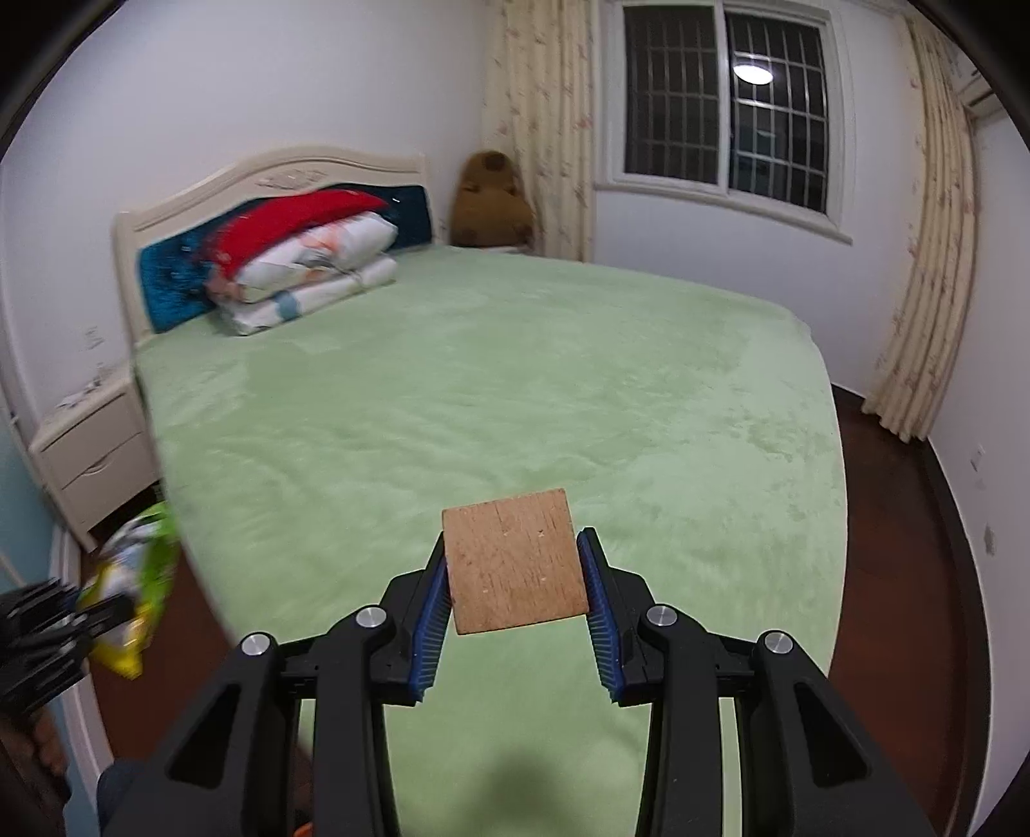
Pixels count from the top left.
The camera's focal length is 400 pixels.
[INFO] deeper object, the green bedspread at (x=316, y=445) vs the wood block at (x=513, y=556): The green bedspread.
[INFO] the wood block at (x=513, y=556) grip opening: 3.3 cm.
